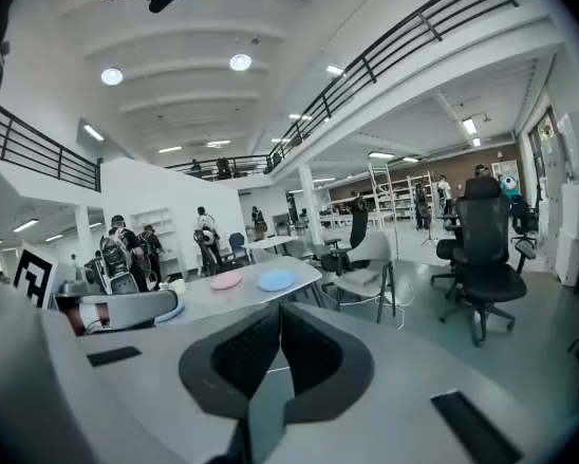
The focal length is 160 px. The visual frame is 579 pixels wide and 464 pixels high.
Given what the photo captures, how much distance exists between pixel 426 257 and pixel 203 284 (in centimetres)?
354.4

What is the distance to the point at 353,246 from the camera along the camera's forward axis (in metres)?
2.01

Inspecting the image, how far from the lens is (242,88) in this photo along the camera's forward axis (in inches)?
182.54

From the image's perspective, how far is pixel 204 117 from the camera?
5.45 metres

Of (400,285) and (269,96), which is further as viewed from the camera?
(269,96)

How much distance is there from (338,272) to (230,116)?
309.36 inches

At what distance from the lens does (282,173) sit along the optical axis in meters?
5.48

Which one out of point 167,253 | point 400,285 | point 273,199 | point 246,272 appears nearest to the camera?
point 246,272

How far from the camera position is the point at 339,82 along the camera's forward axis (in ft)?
8.58

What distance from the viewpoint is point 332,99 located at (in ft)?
9.74

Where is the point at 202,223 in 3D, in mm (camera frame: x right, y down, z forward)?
(-2010, -184, 3375)

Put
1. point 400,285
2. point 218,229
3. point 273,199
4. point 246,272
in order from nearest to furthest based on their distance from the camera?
point 246,272 → point 400,285 → point 218,229 → point 273,199

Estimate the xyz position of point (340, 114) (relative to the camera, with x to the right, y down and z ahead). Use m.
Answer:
(0.985, -2.180, 2.500)

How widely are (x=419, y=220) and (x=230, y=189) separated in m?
5.88

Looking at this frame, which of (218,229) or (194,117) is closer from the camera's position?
(218,229)

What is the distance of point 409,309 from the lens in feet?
4.37

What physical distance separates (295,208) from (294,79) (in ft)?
16.82

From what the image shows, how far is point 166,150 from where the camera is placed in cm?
623.1

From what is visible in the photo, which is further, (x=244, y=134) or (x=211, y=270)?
(x=244, y=134)

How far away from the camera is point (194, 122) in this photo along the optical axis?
5.47 meters

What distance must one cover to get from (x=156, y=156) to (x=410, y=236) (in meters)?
11.13

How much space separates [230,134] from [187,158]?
2601 millimetres

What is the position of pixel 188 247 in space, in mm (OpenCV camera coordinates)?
(-2702, 448, 3819)
